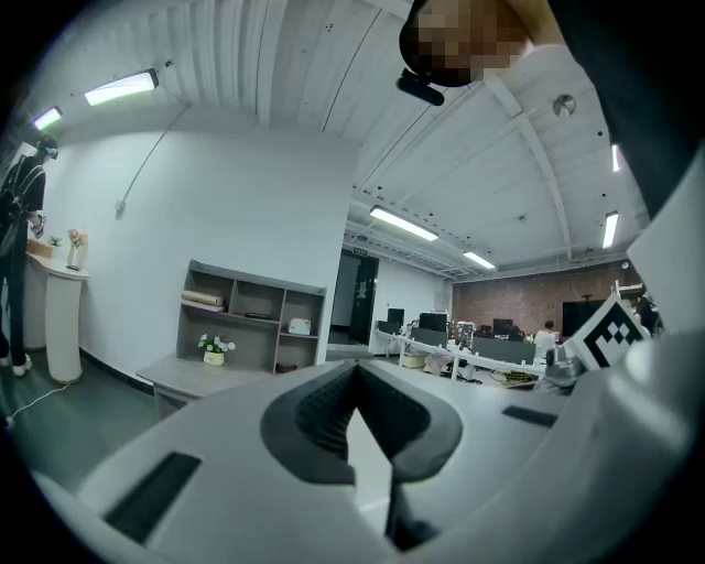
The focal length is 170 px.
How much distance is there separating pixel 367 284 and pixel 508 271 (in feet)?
12.871

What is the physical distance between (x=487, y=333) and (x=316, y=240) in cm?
428.6

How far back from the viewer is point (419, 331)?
8.818 ft

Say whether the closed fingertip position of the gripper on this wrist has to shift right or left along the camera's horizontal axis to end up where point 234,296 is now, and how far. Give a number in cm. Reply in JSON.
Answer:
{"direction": "left", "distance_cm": 70.0}

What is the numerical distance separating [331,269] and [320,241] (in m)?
0.219

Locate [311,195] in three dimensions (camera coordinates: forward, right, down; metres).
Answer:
(1.185, -0.332, -0.676)

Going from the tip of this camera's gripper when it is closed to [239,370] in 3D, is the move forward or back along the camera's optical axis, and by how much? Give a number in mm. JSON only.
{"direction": "forward", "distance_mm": 681}

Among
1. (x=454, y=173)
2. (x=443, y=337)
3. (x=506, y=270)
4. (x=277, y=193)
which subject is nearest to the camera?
(x=277, y=193)

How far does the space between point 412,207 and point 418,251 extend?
1415 millimetres

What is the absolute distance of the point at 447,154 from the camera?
1.349m

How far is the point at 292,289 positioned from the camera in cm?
96.5

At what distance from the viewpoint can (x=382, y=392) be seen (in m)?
0.080

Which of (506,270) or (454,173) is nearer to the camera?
(454,173)

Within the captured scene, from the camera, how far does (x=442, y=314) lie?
240.5 cm

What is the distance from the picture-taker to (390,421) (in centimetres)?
7.2

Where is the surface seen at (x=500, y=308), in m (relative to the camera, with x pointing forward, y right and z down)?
(3.591, 3.955, 0.725)

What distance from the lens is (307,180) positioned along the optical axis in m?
1.181

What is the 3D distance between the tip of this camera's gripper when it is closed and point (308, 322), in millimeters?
978

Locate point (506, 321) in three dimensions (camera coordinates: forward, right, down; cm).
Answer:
(317.6, 373.7, 95.8)

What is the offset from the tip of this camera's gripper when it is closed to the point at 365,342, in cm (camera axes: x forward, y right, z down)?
(384.4, 27.1, 142.8)

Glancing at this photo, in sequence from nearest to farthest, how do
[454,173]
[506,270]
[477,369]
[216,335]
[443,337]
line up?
[216,335] → [454,173] → [443,337] → [477,369] → [506,270]

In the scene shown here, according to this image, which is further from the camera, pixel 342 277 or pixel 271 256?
pixel 342 277

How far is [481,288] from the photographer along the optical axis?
4151 millimetres

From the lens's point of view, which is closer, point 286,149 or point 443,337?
point 286,149

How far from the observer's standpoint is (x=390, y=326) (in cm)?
346.8

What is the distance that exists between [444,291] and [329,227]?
4933 millimetres

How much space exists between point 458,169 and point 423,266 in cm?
320.4
